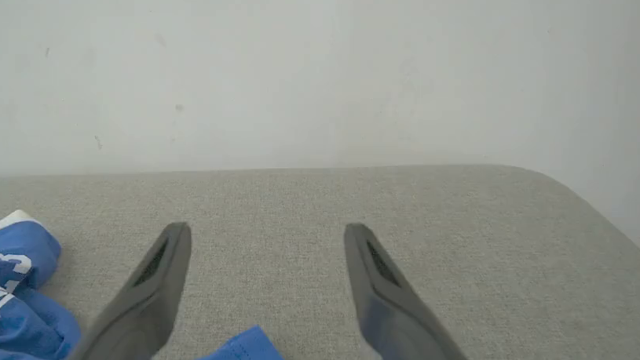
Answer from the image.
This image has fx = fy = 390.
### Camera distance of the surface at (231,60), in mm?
484 millimeters

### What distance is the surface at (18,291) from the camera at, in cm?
23.0 centimeters

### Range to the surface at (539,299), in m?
0.288 meters

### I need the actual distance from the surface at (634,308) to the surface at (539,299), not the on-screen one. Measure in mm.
70 millimeters

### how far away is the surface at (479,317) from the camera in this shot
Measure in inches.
10.5 inches

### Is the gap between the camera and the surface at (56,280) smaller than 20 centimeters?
no

